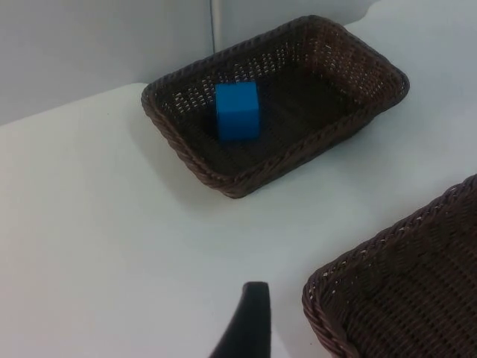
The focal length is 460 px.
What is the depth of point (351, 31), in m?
0.734
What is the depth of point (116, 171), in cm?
57.2
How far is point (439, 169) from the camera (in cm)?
56.5
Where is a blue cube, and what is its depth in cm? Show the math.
Location: (237, 98)
Opposite edges: (235, 83), (240, 139)
Span in the image = sqrt((240 - 235)^2 + (139 - 83)^2) = 56 px
Real span: about 6.7 cm
Depth = focal length * real span / span in the image = 460 * 6.7 / 56 = 55.0 cm
